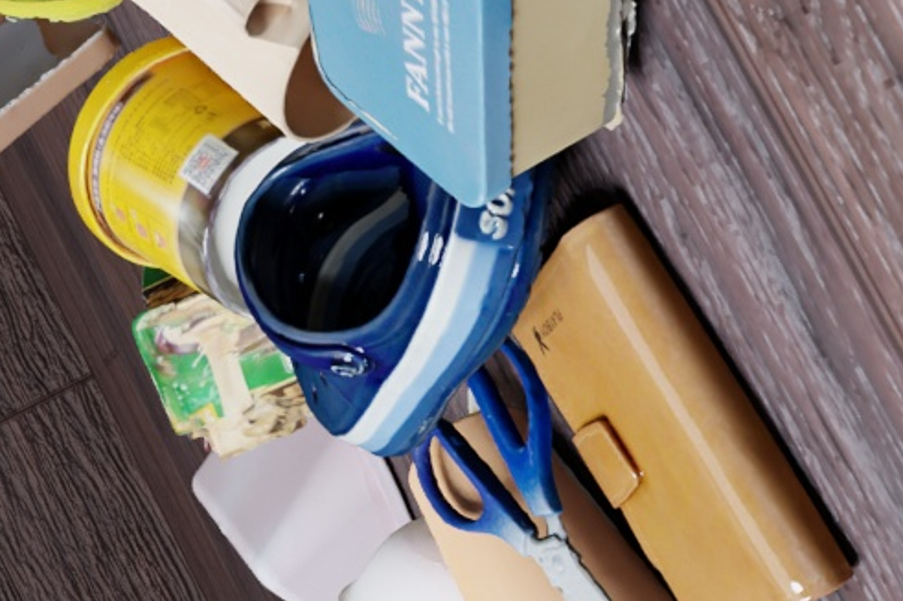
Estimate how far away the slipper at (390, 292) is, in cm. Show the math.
Opposite edges: (373, 131), (375, 455)
Real size across the line of sight ≈ 12.0 cm
Apparent size = √((375 − 373)² + (455 − 131)²) = 324 px
Focal length ≈ 1690 px
Depth = focal length × real size / apparent size = 1690 × 12.0 / 324 = 62.6 cm
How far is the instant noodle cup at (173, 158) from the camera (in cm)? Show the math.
Opposite edges: (161, 38), (243, 311)
Real size across the line of sight ≈ 13.4 cm
Apparent size = √((243 − 161)² + (311 − 38)²) = 285 px
Depth = focal length × real size / apparent size = 1690 × 13.4 / 285 = 79.5 cm
